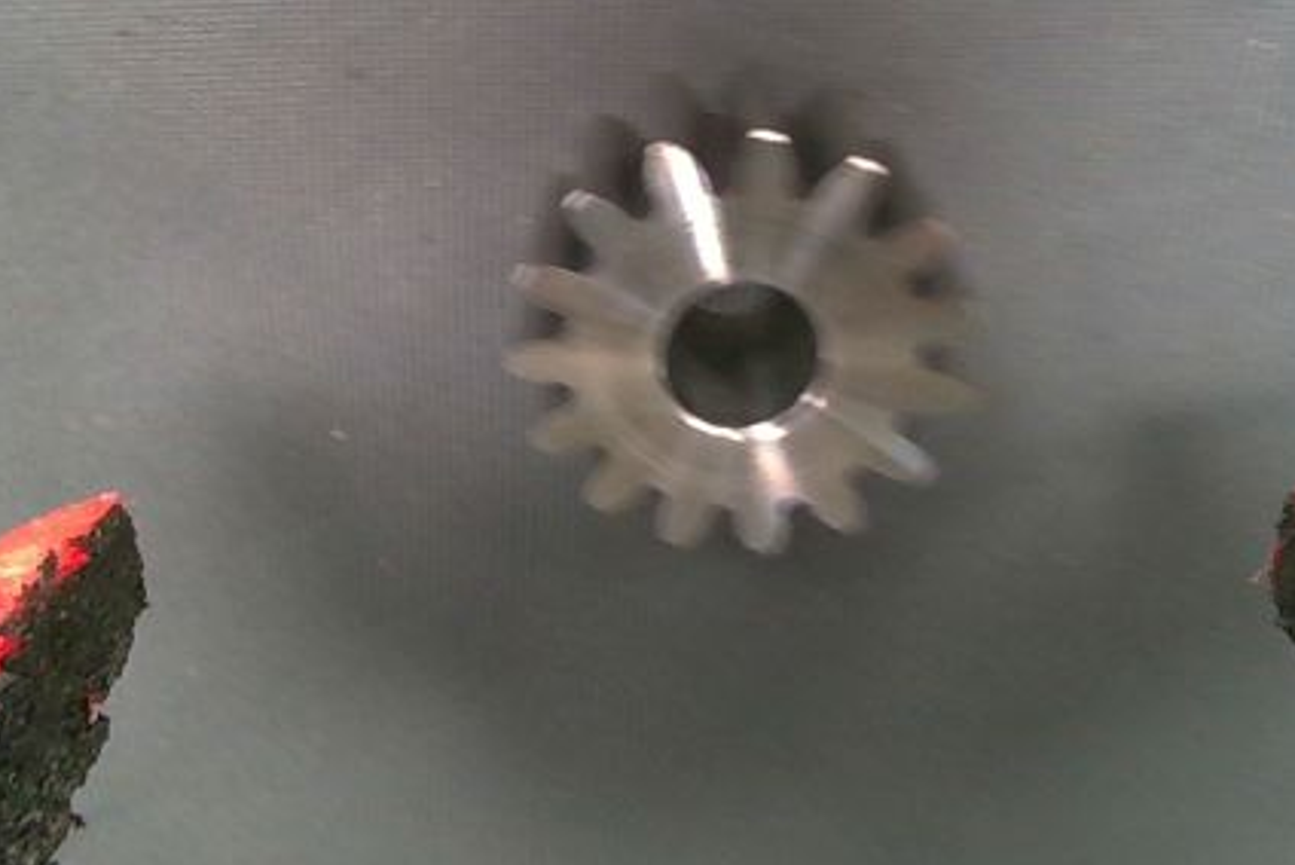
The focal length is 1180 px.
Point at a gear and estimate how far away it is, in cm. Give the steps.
Position in the image: (737, 356)
Opposite edges: (515, 374), (963, 313)
Span in pixels = √((963 - 515)² + (374 - 313)²) = 452 px
Real span ≈ 4.2 cm
Distance = focal length × real span / span in pixels = 1180 × 4.2 / 452 = 11.0 cm
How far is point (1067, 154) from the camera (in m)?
0.12
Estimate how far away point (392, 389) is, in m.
0.14
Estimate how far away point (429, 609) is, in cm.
14.7
